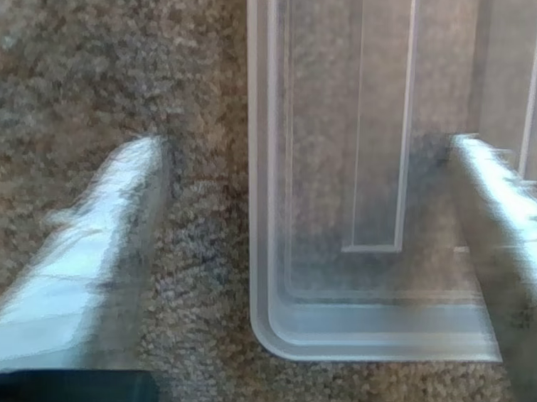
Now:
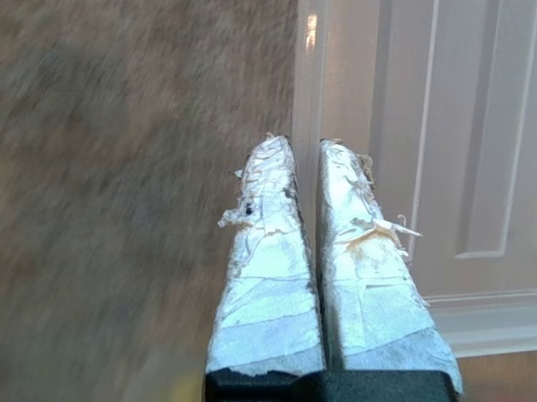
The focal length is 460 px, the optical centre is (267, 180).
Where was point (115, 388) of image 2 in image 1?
out of view
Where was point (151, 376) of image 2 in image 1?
out of view
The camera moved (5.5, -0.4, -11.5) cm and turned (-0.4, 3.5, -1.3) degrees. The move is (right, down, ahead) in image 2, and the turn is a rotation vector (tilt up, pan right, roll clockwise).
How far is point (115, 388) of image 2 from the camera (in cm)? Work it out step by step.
Match in image 1: out of view, so can't triangulate
Depth: about 26.9 cm
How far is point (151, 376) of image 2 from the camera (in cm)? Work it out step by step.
Match in image 1: out of view, so can't triangulate
Depth: about 26.8 cm
